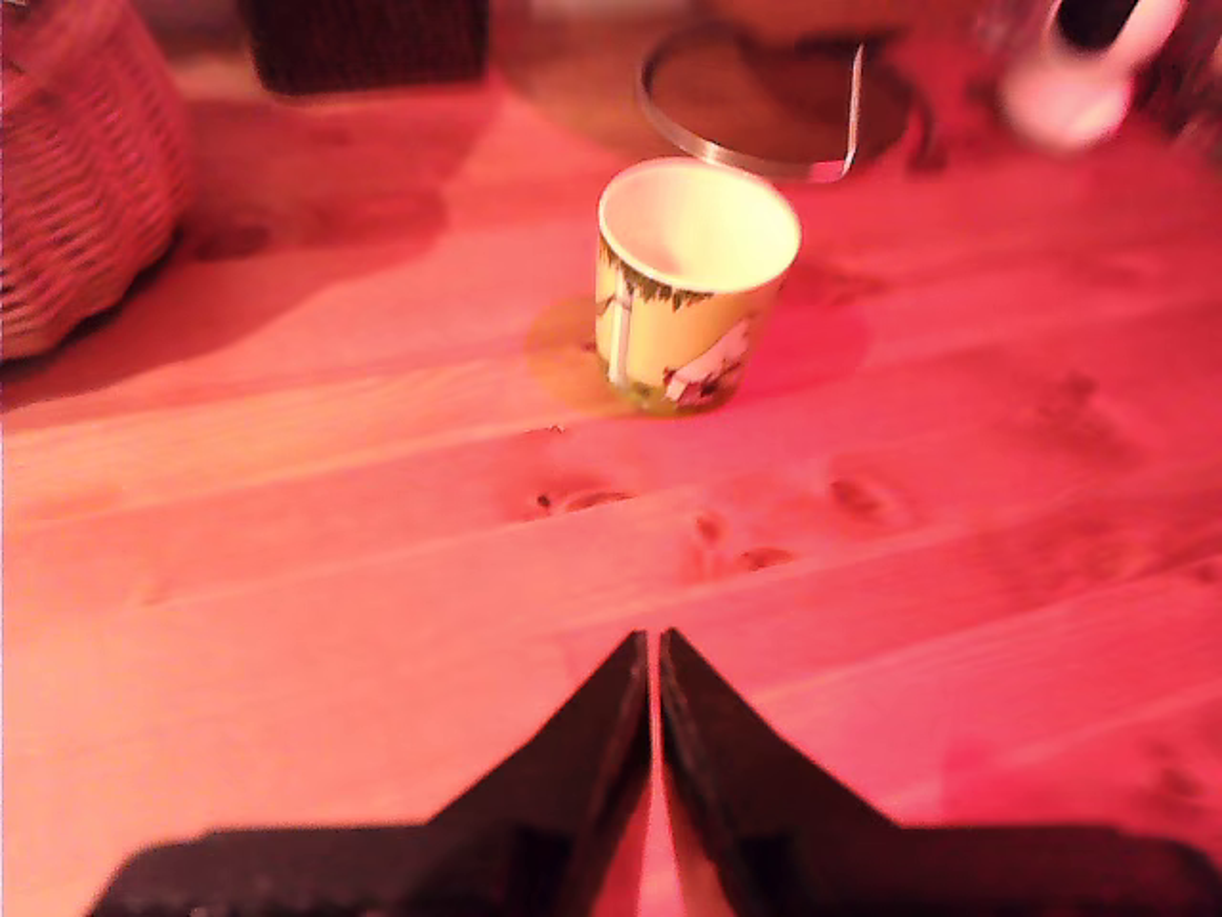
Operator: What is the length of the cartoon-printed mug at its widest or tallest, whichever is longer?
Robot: 4.2 in
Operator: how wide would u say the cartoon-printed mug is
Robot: 2.9 in
